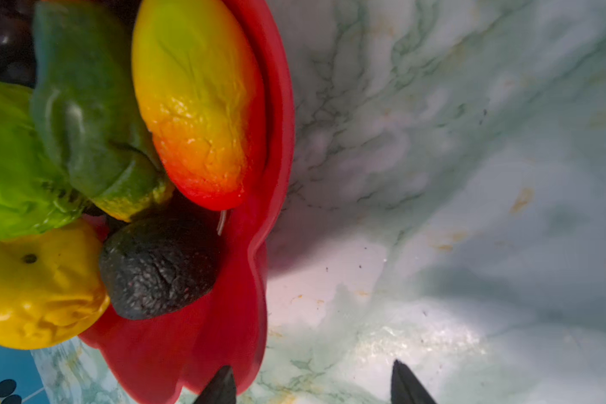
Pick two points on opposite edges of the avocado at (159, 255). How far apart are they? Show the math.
Real size ~ 4.5 cm
Opposite edges: (146, 218), (178, 309)
Apparent size = sqrt((178 - 146)**2 + (309 - 218)**2) = 96 px
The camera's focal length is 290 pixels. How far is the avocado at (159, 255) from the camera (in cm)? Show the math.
Depth = focal length * real size / apparent size = 290 * 4.5 / 96 = 13.6 cm
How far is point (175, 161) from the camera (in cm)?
10.1
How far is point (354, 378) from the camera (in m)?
0.144
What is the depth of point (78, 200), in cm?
14.0
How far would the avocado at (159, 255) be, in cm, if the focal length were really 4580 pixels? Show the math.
Depth = focal length * real size / apparent size = 4580 * 4.5 / 96 = 214.7 cm
